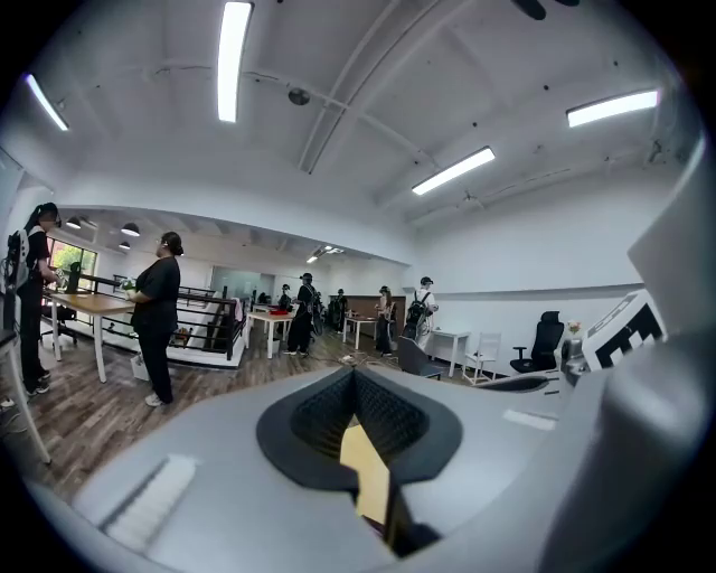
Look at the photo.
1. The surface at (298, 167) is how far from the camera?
2.73 m.
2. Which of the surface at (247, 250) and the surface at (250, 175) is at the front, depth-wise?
The surface at (250, 175).
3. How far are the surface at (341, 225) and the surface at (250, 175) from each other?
1.89 m.
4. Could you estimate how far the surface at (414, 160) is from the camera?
2.45 m.
